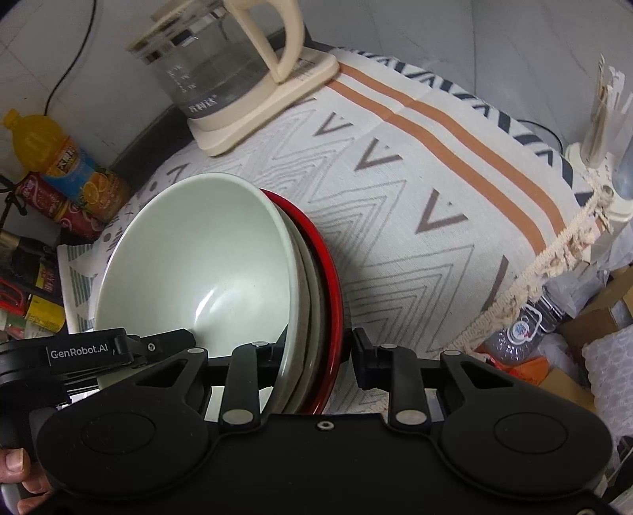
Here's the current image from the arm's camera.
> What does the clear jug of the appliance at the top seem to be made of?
It seems to be made of clear glass or plastic.
> If I'm looking through this camera, how far away is the point at (420, 94)?
29.4cm
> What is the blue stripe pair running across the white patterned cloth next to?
The pair of stripes is brown, not blue.
> What is the distance between the camera and the spot near (197, 269)?
18.3cm
> Determine whether the point at (162, 150) is located at a distance greater than 80cm from the camera. Return a boolean.
false
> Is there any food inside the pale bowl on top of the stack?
No, it's empty.
